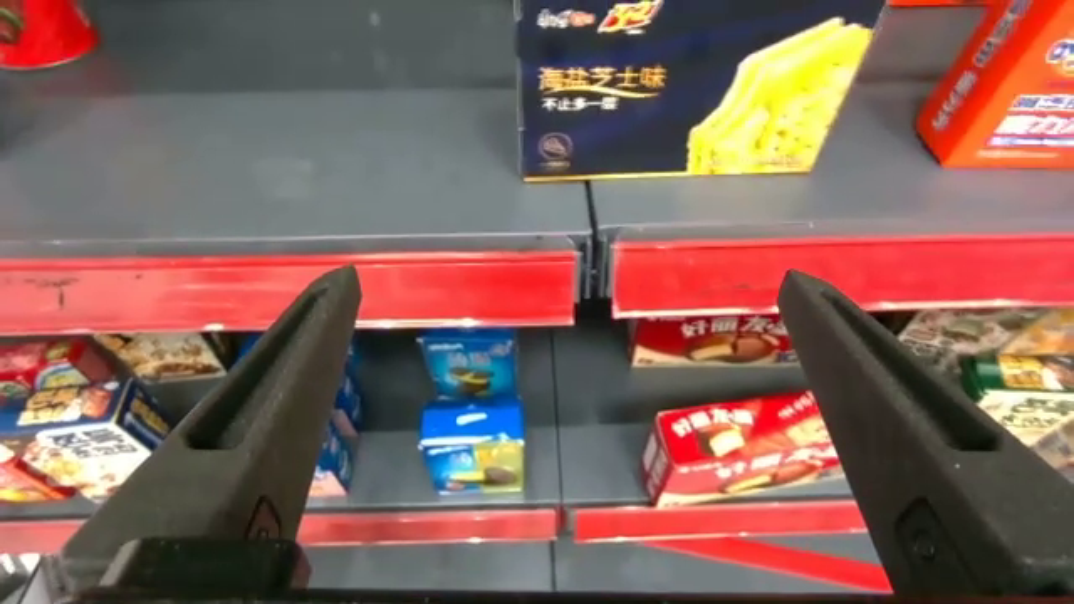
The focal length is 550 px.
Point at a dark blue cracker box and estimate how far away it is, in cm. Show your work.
Pixel: (472, 443)
Edge pixels: (420, 447), (522, 444)
Span in pixels = √((522 - 420)² + (447 - 444)²) = 102 px
Physical span ≈ 9.6 cm
Distance = focal length · physical span / span in pixels = 550 · 9.6 / 102 = 51.8 cm
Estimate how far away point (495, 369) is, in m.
0.620
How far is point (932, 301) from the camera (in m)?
0.277
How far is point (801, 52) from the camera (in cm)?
24.1
